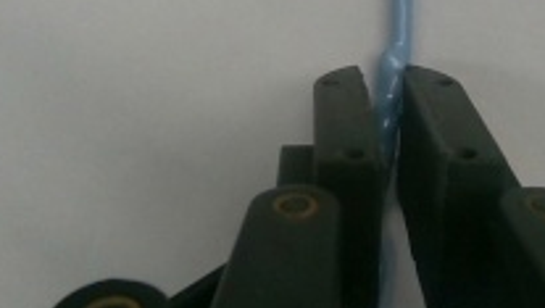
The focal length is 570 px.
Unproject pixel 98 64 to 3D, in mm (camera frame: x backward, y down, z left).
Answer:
(-115, -18, 34)

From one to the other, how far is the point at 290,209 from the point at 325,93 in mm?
27

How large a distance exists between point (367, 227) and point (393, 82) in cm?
3.9

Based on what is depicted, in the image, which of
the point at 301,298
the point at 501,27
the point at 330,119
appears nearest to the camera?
the point at 301,298

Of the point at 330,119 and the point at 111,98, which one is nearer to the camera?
the point at 330,119

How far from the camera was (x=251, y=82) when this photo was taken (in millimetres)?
111

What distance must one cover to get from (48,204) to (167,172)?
0.02 metres

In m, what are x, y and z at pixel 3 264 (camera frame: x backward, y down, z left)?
(-0.116, 0.021, 0.051)

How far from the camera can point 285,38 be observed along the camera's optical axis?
11.0cm

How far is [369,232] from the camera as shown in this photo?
0.07m

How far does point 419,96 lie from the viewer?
0.09m

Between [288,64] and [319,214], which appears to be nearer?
[319,214]

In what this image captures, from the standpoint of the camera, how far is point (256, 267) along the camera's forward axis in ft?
0.19

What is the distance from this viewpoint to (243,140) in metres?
0.11

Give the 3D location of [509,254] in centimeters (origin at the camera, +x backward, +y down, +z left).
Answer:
(-6.2, 1.1, -2.6)

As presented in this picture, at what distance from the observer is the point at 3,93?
117 mm

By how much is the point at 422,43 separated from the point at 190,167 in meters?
0.05

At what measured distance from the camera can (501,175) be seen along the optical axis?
68mm

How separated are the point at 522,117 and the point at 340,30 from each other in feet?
0.13

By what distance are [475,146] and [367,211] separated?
0.053ft

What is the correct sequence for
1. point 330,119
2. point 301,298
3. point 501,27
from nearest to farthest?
point 301,298 → point 330,119 → point 501,27

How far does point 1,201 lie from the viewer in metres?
0.12

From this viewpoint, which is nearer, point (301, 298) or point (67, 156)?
point (301, 298)
